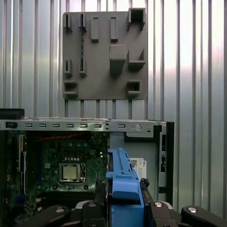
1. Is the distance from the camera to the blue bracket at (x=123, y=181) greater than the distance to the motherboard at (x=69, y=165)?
no
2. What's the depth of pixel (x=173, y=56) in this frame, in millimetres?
469 millimetres
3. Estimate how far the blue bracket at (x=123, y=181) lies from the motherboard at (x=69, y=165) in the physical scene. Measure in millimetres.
342 millimetres
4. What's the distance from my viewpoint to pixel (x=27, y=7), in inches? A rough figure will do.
18 inches
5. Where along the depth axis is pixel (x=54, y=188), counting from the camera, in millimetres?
446 millimetres
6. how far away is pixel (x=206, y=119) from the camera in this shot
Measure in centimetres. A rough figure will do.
47 centimetres
